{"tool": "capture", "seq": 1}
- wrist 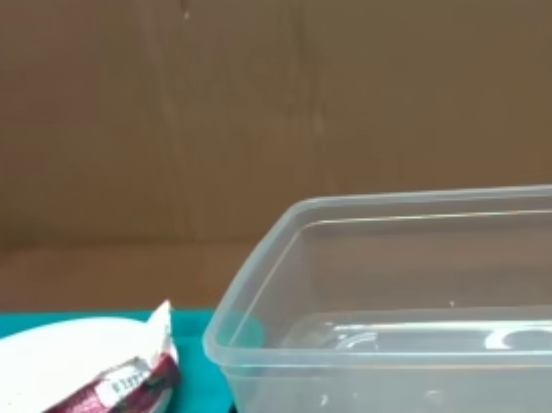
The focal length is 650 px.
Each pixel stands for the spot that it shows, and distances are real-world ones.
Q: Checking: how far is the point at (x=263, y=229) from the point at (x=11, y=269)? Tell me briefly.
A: 0.264m or so.
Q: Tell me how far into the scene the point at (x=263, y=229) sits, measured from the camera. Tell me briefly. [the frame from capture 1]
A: Depth: 0.677m.
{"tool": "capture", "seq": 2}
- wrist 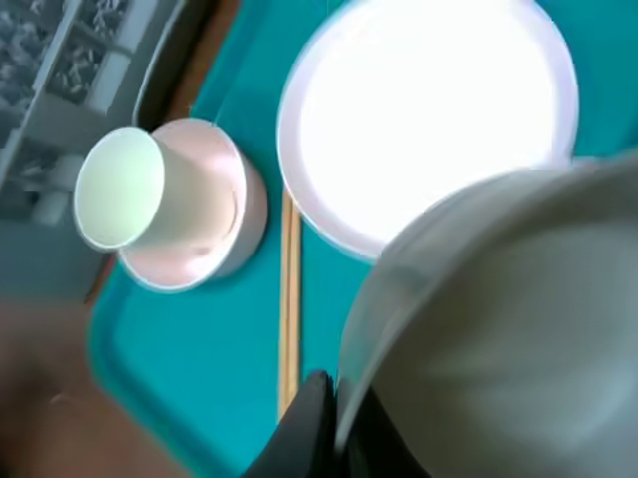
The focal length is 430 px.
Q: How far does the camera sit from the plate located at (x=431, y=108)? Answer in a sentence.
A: It's about 0.276m away.
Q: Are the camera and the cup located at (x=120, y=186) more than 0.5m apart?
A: No.
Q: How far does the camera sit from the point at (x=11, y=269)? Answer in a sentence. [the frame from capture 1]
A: It's 0.717m away.
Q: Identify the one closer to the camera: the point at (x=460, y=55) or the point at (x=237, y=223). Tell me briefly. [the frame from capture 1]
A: The point at (x=460, y=55), by the look of it.
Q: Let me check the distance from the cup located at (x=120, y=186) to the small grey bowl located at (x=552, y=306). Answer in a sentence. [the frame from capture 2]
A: It comes to 0.254m.
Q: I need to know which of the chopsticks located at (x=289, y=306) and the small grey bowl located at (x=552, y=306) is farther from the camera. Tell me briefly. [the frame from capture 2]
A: The chopsticks.
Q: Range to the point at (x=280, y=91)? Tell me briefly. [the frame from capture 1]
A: About 0.611m from the camera.
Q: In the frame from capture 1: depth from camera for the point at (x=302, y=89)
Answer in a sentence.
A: The point at (x=302, y=89) sits about 0.605m away.
